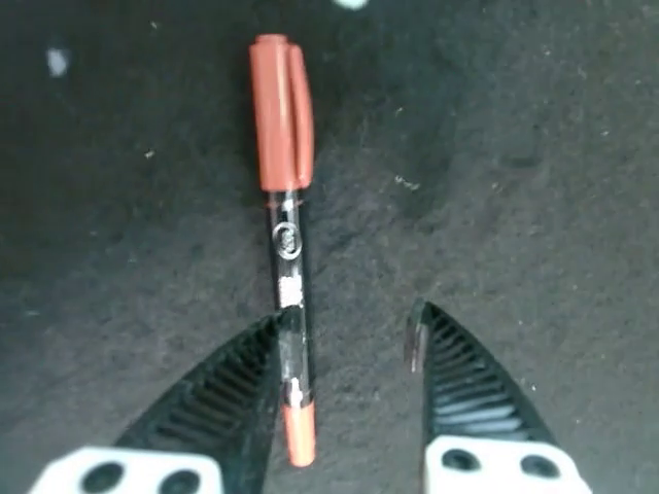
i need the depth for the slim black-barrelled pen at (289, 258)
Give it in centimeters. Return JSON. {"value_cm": 14.7}
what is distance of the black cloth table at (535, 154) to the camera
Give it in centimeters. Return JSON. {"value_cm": 16.1}
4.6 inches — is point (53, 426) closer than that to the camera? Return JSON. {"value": false}
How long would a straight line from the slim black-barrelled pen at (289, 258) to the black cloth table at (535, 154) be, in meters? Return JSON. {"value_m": 0.092}
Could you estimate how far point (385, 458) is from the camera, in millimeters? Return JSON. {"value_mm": 187}
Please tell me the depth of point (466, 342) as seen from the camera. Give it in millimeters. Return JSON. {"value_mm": 111}
